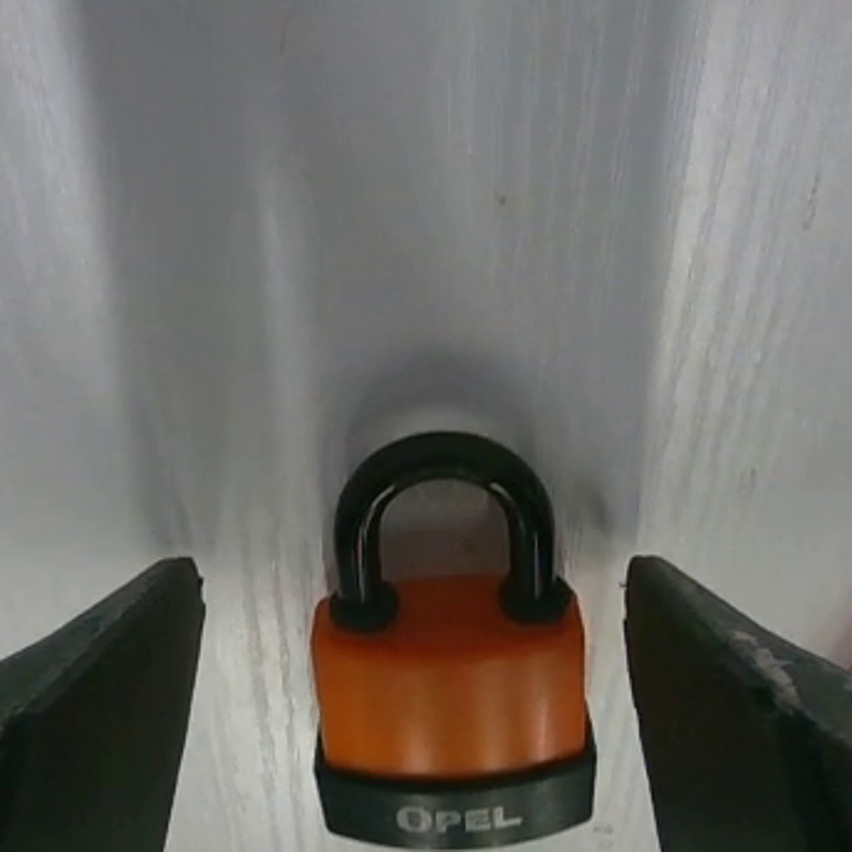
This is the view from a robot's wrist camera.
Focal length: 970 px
Checking: how far is the small padlock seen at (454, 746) from my camera right now?
1) 0.078 m
2) 0.147 m
3) 0.042 m
4) 0.022 m
2) 0.147 m
My fingers vs the small padlock: how far apart, left to right, in meters?
Right 0.007 m
